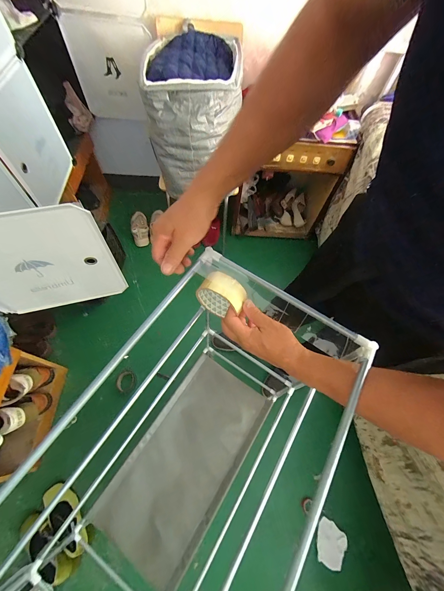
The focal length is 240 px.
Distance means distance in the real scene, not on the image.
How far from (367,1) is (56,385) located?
138.6 centimetres

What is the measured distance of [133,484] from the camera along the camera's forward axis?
674 millimetres

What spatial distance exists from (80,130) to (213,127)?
80.1 centimetres

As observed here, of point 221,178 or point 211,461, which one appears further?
point 211,461

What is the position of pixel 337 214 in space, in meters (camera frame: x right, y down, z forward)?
(0.600, -0.421, 1.234)

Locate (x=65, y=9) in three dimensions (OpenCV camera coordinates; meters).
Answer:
(-0.619, -1.130, 0.938)

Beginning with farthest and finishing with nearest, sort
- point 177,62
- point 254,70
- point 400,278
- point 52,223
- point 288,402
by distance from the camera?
point 254,70 → point 177,62 → point 288,402 → point 52,223 → point 400,278

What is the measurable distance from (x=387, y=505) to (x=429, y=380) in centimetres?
85.7

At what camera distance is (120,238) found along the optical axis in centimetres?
185.3

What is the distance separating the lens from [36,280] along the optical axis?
624mm

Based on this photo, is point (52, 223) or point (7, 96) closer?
point (52, 223)

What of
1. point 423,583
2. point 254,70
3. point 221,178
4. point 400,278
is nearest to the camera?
point 221,178

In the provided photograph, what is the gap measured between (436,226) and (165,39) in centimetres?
124.5

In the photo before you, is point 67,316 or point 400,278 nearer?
point 400,278

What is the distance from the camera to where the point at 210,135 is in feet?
2.871

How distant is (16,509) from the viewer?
2.964ft

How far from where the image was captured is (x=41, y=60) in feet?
2.996

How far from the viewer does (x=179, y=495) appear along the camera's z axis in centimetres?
66.7

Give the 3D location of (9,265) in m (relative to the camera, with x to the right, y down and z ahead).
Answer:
(-0.495, -0.071, 0.555)

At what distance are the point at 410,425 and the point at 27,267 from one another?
2.530 feet

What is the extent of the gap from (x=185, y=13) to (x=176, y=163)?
2.283ft

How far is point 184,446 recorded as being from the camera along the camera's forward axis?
2.463ft

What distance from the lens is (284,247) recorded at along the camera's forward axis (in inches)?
63.61
